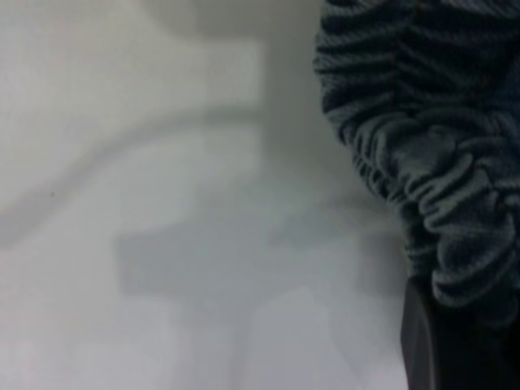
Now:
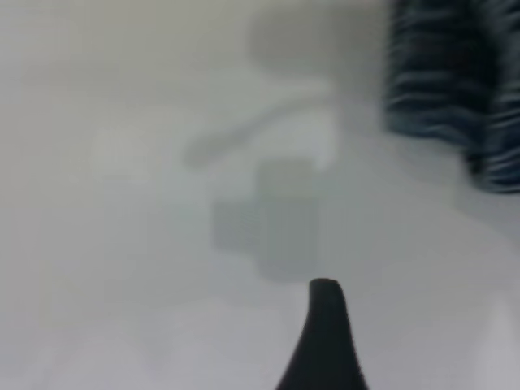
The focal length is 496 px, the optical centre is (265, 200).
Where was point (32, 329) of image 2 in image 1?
out of view
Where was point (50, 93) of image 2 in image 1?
out of view
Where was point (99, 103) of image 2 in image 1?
out of view
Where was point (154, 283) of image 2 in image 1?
out of view
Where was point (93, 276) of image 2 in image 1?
out of view
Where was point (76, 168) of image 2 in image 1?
out of view
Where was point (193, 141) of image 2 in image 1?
out of view
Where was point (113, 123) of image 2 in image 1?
out of view
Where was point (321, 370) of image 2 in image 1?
on the gripper
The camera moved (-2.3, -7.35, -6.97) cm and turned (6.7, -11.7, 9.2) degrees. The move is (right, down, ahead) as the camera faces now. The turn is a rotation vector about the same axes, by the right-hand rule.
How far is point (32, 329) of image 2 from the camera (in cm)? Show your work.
In image 1: out of view, so can't triangulate
Depth ~ 20.1 cm
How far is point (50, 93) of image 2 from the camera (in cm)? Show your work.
In image 1: out of view, so can't triangulate
Depth ~ 19.4 cm
